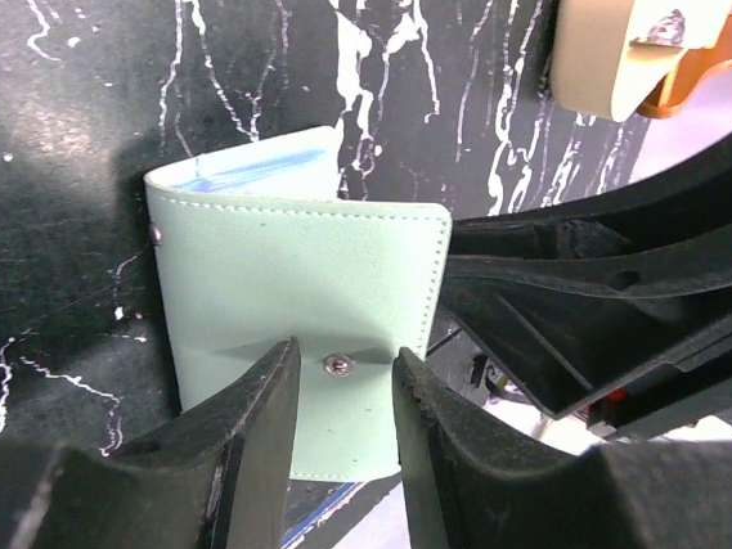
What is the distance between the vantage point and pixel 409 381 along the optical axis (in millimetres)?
110

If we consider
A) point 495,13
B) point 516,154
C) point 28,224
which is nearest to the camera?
point 28,224

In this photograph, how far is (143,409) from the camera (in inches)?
6.50

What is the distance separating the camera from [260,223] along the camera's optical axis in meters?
0.130

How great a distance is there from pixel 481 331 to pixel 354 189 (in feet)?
0.252

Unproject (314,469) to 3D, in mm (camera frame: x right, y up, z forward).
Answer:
(-18, -70, 177)

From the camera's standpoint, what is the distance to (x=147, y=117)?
0.130 m

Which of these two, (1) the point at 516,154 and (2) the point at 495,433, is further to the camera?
(1) the point at 516,154

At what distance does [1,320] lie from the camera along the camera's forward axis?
12.0cm

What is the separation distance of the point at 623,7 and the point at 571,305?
0.179m

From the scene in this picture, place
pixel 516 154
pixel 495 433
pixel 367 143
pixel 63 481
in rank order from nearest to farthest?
pixel 63 481
pixel 495 433
pixel 367 143
pixel 516 154

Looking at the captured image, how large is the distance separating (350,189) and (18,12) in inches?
4.96

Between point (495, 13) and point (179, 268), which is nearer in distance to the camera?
point (179, 268)

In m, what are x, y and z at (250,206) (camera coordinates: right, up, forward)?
(-0.030, 0.017, 0.129)

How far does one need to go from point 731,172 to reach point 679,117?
539 mm

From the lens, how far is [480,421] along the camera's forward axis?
0.087 m

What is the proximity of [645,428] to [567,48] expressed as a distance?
0.710ft

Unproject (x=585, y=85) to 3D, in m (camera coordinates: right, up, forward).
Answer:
(0.127, 0.109, 0.296)

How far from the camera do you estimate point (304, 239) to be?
0.132 meters

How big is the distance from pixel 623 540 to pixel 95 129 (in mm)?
132

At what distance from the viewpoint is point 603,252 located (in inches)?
7.38

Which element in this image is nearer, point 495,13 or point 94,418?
point 94,418

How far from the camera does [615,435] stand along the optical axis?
7.08 inches
